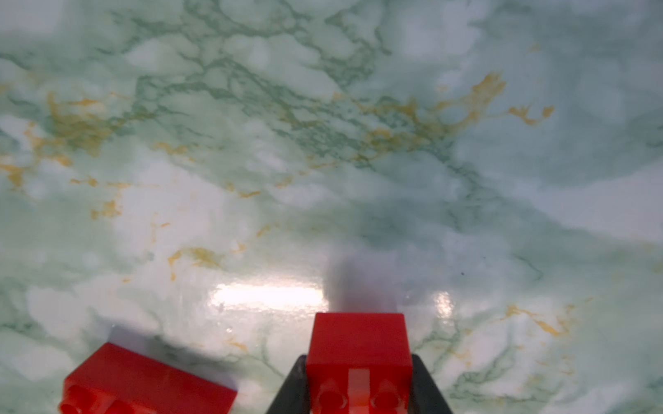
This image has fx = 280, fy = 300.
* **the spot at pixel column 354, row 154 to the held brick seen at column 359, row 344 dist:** 0.058 m
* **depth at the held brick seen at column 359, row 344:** 0.085 m
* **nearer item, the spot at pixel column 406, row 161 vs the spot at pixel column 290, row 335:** the spot at pixel column 406, row 161
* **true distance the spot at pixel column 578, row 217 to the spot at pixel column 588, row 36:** 0.054 m
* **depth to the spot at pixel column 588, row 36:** 0.078 m
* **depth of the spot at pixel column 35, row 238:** 0.121 m
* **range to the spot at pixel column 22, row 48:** 0.101 m
